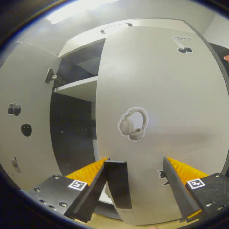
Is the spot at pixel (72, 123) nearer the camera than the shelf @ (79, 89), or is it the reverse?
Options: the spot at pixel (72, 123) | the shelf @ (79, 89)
the shelf @ (79, 89)
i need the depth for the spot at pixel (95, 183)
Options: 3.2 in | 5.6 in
3.2 in
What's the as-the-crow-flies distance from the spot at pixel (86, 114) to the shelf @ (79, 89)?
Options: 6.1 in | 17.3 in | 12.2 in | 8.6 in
8.6 in
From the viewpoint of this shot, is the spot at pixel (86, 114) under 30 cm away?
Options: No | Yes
No
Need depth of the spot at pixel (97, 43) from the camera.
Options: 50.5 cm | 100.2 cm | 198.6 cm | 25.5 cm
25.5 cm
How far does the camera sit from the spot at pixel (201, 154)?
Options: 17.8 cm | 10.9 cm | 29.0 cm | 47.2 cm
10.9 cm
